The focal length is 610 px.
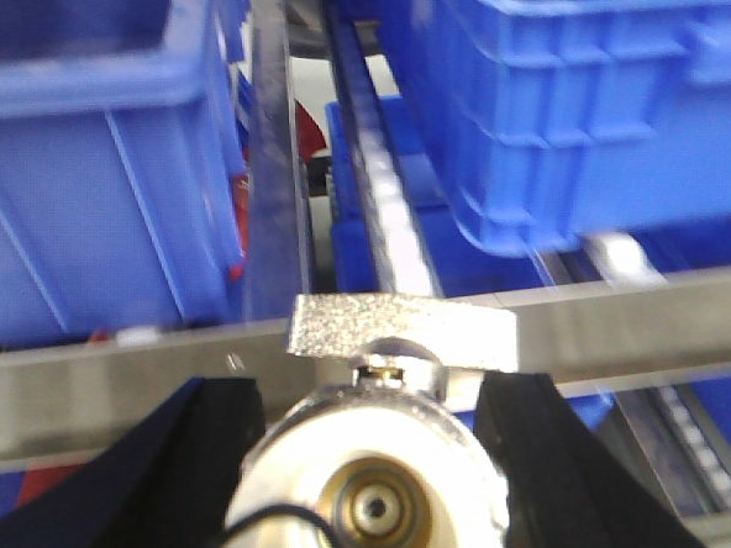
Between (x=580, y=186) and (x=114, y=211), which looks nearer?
(x=114, y=211)

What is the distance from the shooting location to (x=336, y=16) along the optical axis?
74.9 cm

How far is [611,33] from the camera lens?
1.037 ft

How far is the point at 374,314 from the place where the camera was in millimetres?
186

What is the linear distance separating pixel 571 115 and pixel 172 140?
0.225 metres

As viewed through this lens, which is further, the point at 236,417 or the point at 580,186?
the point at 580,186

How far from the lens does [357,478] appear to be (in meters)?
0.101

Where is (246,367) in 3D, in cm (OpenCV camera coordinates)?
(-6.7, 5.2, 34.7)

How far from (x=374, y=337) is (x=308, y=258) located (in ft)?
0.724

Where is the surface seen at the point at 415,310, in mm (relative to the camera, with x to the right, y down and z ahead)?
(15, 11, 189)

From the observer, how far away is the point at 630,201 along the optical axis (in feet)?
1.356

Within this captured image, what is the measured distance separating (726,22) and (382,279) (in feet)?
0.762

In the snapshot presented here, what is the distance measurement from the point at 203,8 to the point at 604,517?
295 mm

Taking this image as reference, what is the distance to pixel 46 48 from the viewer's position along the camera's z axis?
0.664 m

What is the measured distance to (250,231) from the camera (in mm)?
400

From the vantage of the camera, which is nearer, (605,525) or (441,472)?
(605,525)

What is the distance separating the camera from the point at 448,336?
0.195 metres

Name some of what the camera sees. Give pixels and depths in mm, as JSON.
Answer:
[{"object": "silver handle", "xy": [404, 330], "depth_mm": 186}, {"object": "valve", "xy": [348, 453], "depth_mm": 100}]
